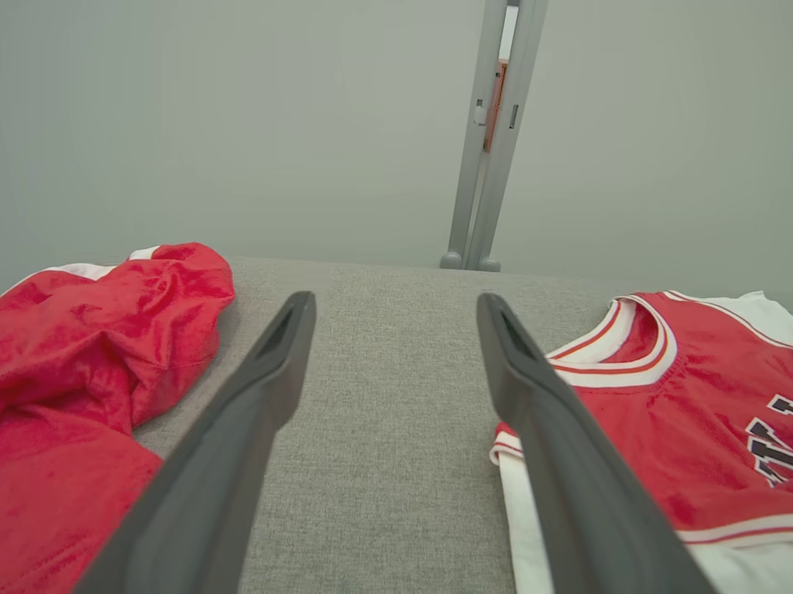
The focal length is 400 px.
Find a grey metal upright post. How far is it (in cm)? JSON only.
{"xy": [486, 165], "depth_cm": 66.1}
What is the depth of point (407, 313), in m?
0.331
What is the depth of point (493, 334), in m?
0.093
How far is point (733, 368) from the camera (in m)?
0.272
